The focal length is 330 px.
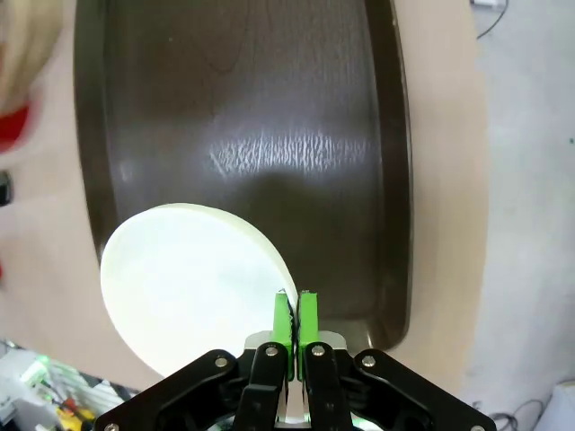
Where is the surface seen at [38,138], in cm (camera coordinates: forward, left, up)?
(30.0, 30.7, 10.2)

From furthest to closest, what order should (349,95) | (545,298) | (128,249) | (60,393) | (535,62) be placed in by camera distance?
1. (545,298)
2. (535,62)
3. (60,393)
4. (349,95)
5. (128,249)

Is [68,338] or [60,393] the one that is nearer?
[68,338]

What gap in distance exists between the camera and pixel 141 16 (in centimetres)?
23.9

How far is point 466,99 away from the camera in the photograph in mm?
211

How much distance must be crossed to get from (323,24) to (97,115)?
22.4 cm

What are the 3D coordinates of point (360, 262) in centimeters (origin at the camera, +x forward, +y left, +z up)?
(26.0, -5.6, -3.2)

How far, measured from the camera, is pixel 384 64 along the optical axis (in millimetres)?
209

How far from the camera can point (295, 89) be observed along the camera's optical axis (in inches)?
9.22

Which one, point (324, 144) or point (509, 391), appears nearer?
point (324, 144)

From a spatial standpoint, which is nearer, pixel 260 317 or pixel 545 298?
pixel 260 317

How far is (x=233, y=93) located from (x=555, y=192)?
4.117 feet

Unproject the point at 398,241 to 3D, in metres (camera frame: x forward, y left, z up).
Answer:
(0.237, -0.080, -0.014)

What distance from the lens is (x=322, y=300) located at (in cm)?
27.6

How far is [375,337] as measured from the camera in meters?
0.268

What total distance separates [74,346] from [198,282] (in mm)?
362

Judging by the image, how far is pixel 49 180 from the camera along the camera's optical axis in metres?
0.311

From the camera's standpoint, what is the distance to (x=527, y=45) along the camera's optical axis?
32.42 inches

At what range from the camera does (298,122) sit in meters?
0.241

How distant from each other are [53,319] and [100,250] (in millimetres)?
222

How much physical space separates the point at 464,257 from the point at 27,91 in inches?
20.27

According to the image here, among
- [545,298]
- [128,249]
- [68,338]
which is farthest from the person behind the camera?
[545,298]

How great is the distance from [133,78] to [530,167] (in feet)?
4.017
